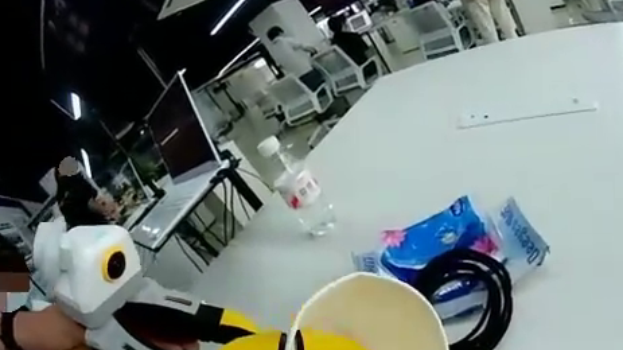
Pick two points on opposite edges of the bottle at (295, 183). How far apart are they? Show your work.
Real span: about 17.3 cm
Endpoints: (265, 140), (328, 231)
Apparent span = sqrt((328 - 265)^2 + (231 - 140)^2) = 111 px
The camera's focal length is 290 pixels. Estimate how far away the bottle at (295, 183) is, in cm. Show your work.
Depth = focal length * real span / apparent span = 290 * 17.3 / 111 = 45.2 cm
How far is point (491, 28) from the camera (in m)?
1.61
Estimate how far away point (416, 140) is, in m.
0.51
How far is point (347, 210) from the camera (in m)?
0.47
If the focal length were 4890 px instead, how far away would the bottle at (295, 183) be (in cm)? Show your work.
Depth = focal length * real span / apparent span = 4890 * 17.3 / 111 = 762.1 cm
